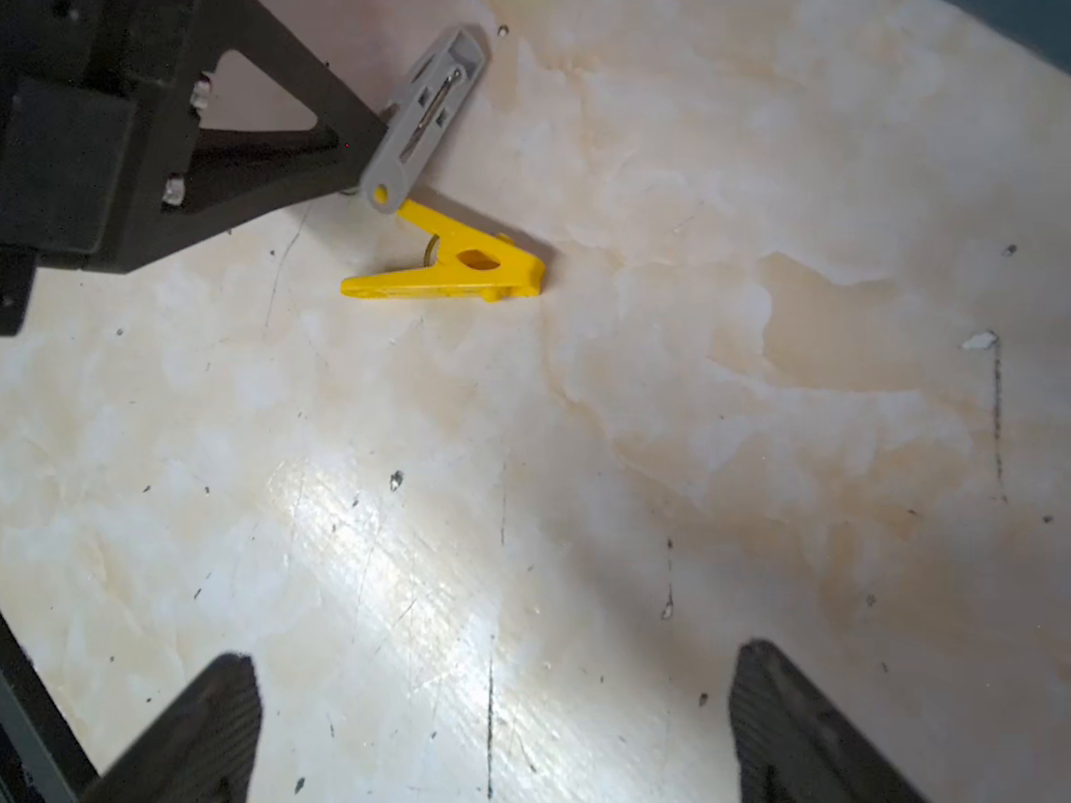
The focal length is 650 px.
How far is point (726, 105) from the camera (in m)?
0.174
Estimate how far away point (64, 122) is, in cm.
9.9
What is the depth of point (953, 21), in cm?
16.3
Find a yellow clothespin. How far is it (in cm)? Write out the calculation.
Location: (475, 268)
Edge pixels: (443, 297), (444, 216)
Apparent span = sqrt((444 - 443)^2 + (297 - 216)^2) = 81 px
Actual span: about 2.1 cm
Distance from the camera = focal length * actual span / apparent span = 650 * 2.1 / 81 = 16.9 cm
